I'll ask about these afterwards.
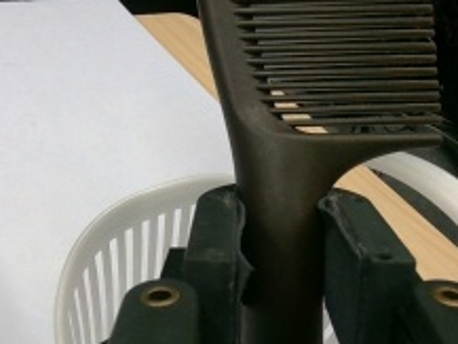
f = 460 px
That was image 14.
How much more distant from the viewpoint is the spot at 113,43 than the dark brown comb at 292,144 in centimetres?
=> 32.3 centimetres
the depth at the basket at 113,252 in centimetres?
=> 16.3 centimetres
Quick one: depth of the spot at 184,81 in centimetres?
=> 39.6 centimetres
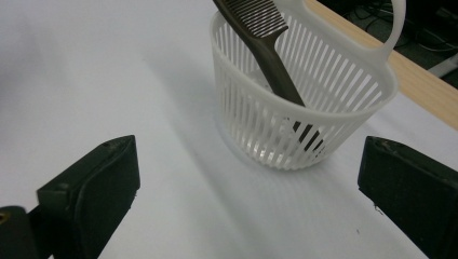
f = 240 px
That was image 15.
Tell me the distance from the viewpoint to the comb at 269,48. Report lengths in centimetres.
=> 19.3 centimetres
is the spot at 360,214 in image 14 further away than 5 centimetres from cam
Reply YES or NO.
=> YES
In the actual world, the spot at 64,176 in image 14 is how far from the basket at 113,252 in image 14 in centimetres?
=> 13.8 centimetres
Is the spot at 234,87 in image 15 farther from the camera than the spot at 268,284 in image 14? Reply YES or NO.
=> YES
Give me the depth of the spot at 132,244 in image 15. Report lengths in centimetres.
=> 17.8 centimetres
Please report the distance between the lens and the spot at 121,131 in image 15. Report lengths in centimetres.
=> 23.4 centimetres
